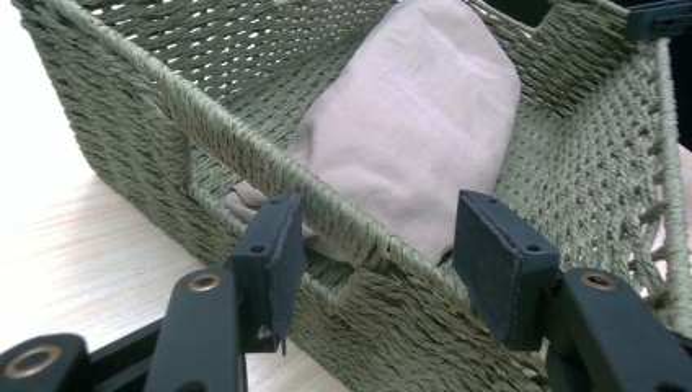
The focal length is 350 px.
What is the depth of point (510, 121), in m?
0.309
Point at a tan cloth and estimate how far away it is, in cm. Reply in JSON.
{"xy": [402, 134], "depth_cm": 22.9}
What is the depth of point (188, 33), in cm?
21.3
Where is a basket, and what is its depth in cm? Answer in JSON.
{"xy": [237, 72], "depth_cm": 26.9}
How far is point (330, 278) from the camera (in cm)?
21.3
